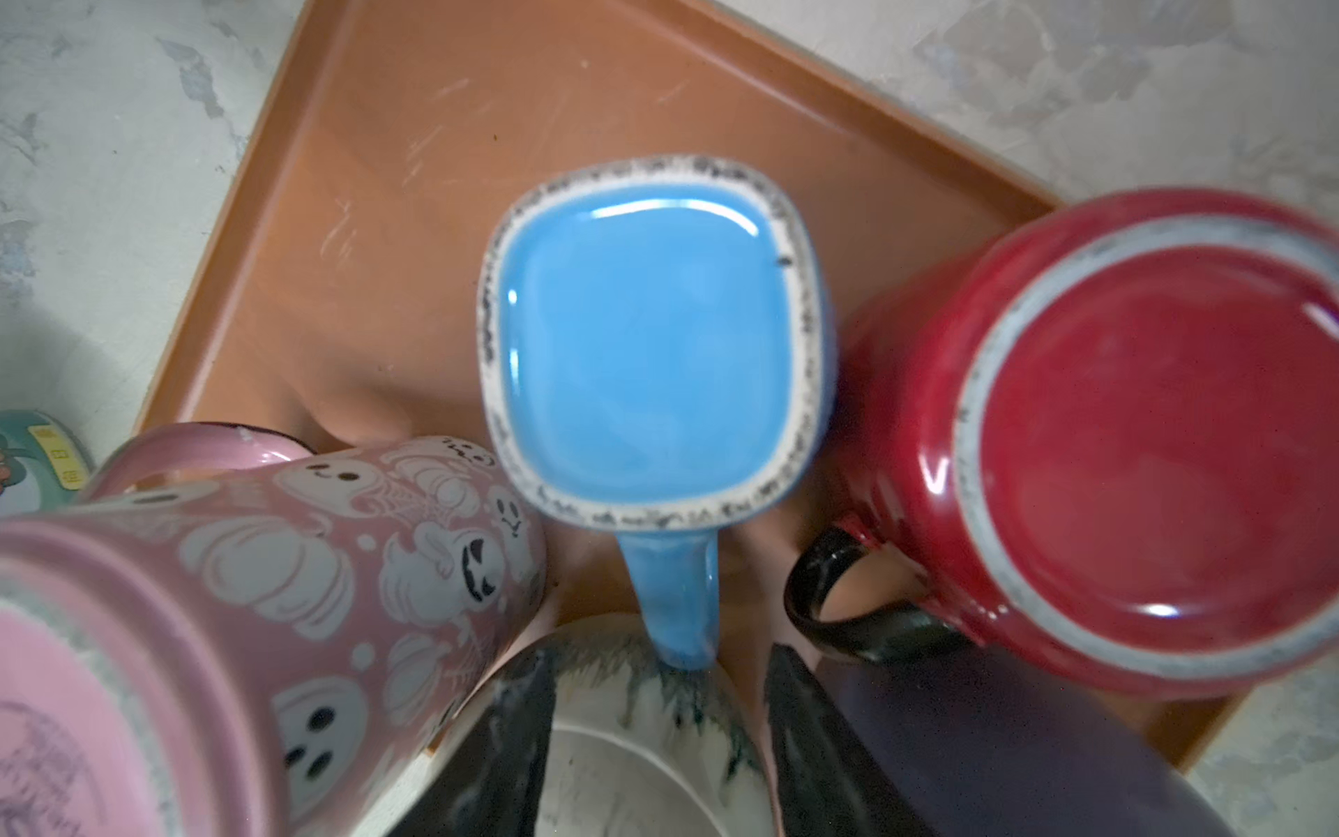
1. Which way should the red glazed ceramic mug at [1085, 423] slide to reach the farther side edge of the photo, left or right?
left
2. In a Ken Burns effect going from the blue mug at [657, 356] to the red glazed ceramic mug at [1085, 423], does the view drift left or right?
right
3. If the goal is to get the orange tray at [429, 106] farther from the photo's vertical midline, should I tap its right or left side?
right
